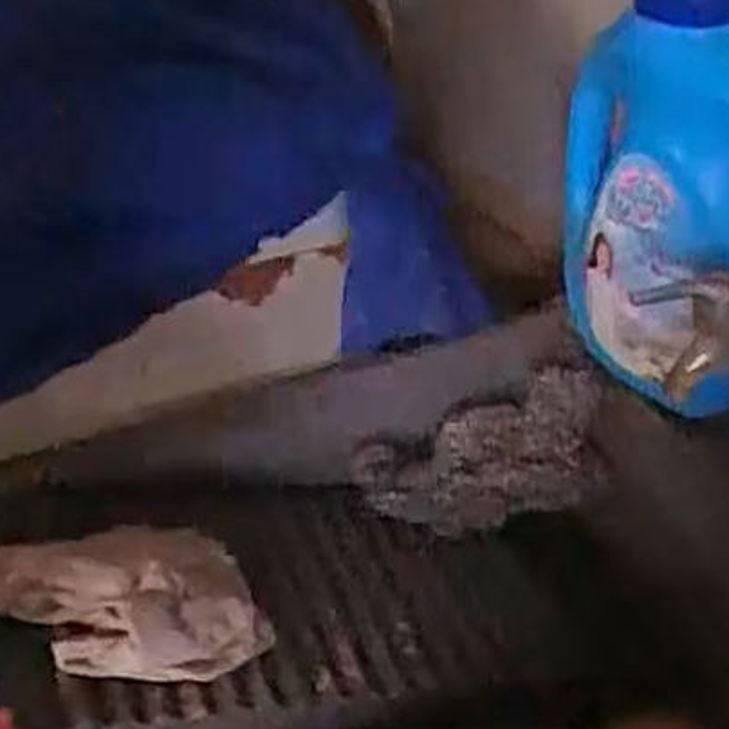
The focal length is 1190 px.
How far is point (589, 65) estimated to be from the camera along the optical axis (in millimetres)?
659

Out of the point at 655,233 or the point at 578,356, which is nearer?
the point at 655,233

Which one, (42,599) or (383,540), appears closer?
(42,599)

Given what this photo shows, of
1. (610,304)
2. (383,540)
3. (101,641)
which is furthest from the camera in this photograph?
(383,540)

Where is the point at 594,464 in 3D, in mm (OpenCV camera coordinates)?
(154, 67, 786)

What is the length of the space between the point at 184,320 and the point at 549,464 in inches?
10.44

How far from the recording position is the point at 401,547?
79.6 centimetres

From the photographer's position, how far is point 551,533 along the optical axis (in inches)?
31.93

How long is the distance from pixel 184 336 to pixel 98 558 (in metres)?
0.215

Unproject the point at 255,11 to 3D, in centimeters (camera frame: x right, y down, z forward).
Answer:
(-5.6, -18.2, 62.0)

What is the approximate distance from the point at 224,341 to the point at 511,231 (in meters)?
0.377

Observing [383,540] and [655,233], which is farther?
[383,540]

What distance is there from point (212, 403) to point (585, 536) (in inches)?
10.64

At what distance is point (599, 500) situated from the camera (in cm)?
79.9

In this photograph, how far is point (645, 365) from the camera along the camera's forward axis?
0.707 meters

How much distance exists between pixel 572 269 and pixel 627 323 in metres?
0.068

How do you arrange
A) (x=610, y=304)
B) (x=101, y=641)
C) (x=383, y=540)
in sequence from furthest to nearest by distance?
(x=383, y=540), (x=610, y=304), (x=101, y=641)

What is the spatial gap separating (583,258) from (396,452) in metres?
0.183

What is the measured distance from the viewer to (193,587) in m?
0.680

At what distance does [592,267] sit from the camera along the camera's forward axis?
28.31 inches

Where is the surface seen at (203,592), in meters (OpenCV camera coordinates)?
(-0.091, 0.129, 0.677)

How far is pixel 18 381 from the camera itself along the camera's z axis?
2.445 ft

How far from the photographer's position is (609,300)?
722 mm
